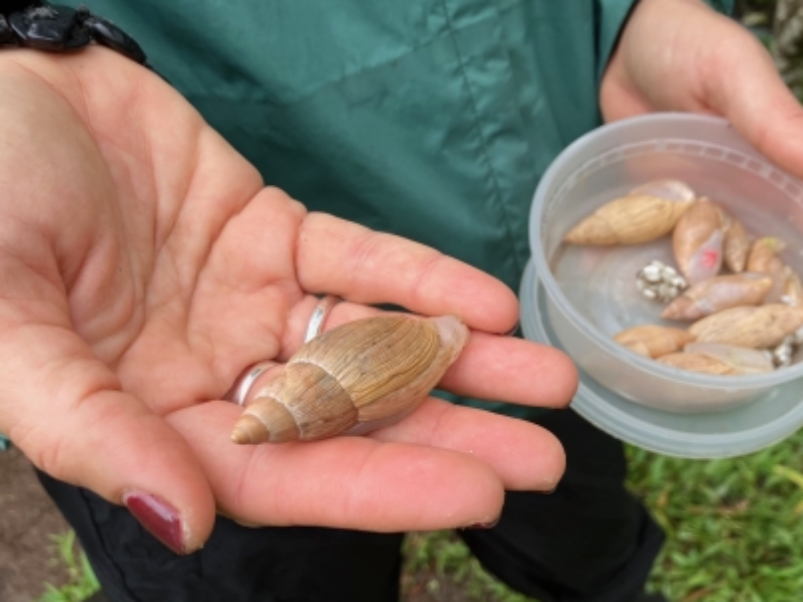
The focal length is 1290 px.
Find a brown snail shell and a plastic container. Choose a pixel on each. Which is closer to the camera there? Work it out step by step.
Brown snail shell: at (353, 379), depth ≈ 33.2 cm
Plastic container: at (728, 182), depth ≈ 45.1 cm
Compare the depths: 33.2 < 45.1
Closer to the camera: brown snail shell
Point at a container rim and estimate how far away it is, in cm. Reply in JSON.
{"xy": [662, 369], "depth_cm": 37.6}
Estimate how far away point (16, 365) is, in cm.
29.5
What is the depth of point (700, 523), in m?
0.525
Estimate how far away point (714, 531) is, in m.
0.522
